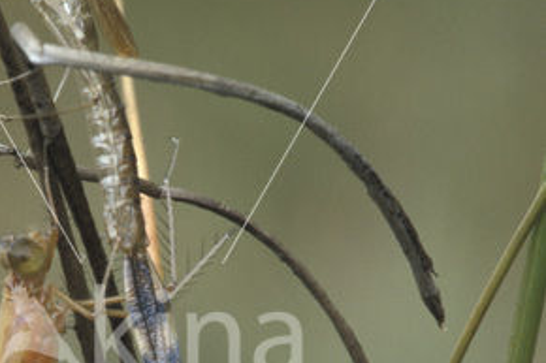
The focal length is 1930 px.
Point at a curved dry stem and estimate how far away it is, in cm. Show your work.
Location: (272, 104)
Opposite edges: (16, 25), (441, 299)
Size in the image = √((441 − 16)² + (299 − 25)²) = 506 px
Real size ≈ 2.3 cm
Distance = focal length × real size ÷ size in the image = 1930 × 2.3 ÷ 506 = 8.8 cm
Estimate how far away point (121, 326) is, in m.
0.11
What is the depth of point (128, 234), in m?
0.11
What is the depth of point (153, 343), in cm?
11.1
